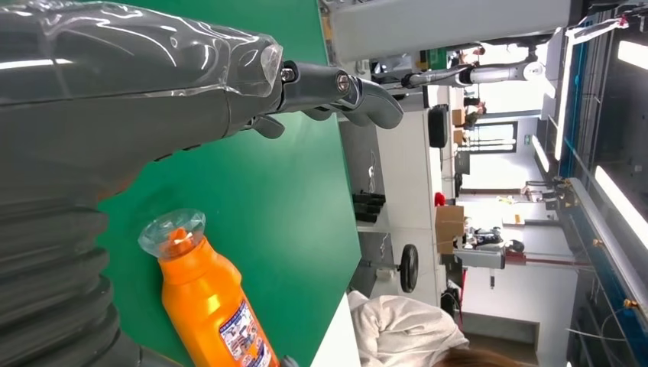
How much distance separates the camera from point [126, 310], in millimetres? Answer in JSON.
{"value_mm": 275}
